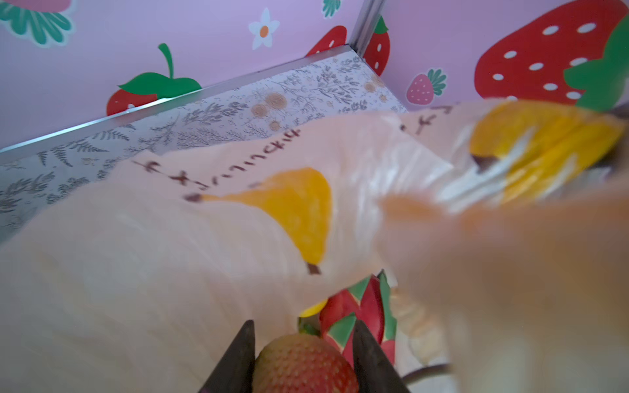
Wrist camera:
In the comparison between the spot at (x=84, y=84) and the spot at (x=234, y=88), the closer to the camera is the spot at (x=84, y=84).
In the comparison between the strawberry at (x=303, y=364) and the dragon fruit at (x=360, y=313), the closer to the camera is the strawberry.
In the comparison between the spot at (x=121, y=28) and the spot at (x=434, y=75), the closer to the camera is the spot at (x=121, y=28).
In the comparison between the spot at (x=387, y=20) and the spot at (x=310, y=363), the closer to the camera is the spot at (x=310, y=363).
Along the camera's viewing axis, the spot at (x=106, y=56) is 0.291 m out.
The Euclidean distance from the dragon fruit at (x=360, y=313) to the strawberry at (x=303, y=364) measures 0.162 m.
